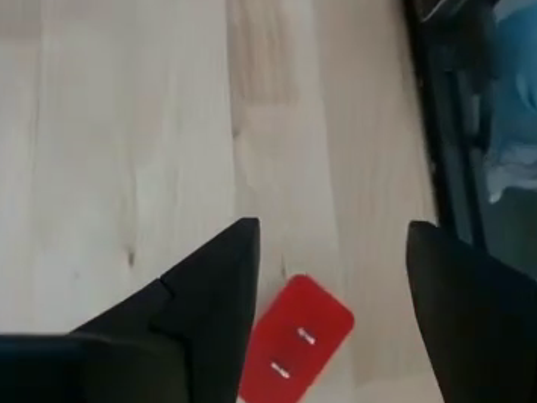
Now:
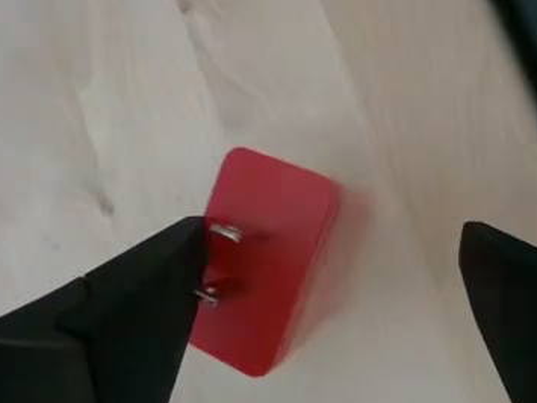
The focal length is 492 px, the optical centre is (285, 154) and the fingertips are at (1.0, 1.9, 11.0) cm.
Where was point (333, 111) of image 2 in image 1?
[318, 236]
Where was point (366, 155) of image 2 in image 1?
[333, 273]
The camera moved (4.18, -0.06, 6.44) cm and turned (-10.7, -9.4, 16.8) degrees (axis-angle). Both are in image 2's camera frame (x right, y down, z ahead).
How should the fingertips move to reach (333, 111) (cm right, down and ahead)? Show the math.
Match in image 1: (318, 236)
Lens distortion: small
With the camera's turn undone = (318, 236) rotated by (10.7, 9.4, -16.8) degrees = (408, 120)
Parallax in x = 408 − 333 = 75 px
Pixels from centre = 408 − 285 = 123 px
Depth = (focal length × move right − pixels from centre × move ahead) ÷ parallax = (492 × 4.18 − 123 × 6.44) ÷ 75 = (2056.56 − 792.12) ÷ 75 = 1264.44 ÷ 75 = 16.9 cm
Right of the camera = (x − centre x) × depth ÷ focal length = (333 − 285) × 16.9 ÷ 492 = 1.6 cm
Down from the camera = (y − centre y) × depth ÷ focal length = (111 − 154) × 16.9 ÷ 492 = -1.5 cm
Offset = (right, down, depth) − fingertips = (1.6, -1.5, 16.9) − (1.0, 1.9, 11.0) = (0.6, -3.4, 5.9) cm
Between the fingers? no
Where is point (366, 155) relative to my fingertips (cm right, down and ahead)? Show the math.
Match in image 1: (333, 273)
Lens distortion: small
With the camera's turn undone = (333, 273) rotated by (10.7, 9.4, -16.8) degrees = (433, 152)
Parallax in x = 433 − 366 = 67 px
Pixels from centre = 433 − 285 = 148 px
Depth = (focal length × move right − pixels from centre × move ahead) ÷ parallax = (492 × 4.18 − 148 × 6.44) ÷ 67 = (2056.56 − 953.12) ÷ 67 = 1103.44 ÷ 67 = 16.5 cm
Right of the camera = (x − centre x) × depth ÷ focal length = (366 − 285) × 16.5 ÷ 492 = 2.7 cm
Down from the camera = (y − centre y) × depth ÷ focal length = (155 − 154) × 16.5 ÷ 492 = 0.0 cm
Offset = (right, down, depth) − fingertips = (2.7, 0.0, 16.5) − (1.0, 1.9, 11.0) = (1.7, -1.9, 5.5) cm
Between the fingers? no
